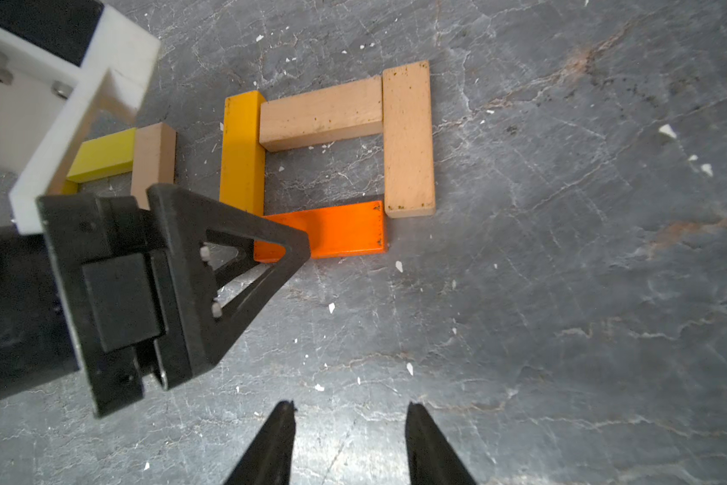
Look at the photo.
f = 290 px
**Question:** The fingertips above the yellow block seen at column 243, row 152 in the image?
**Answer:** no

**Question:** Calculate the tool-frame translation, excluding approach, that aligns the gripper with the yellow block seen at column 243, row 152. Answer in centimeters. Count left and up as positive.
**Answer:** 8.1, 5.4

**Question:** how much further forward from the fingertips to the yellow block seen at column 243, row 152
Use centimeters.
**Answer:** 15.4

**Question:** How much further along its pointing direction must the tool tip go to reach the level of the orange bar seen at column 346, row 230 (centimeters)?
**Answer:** 10.3

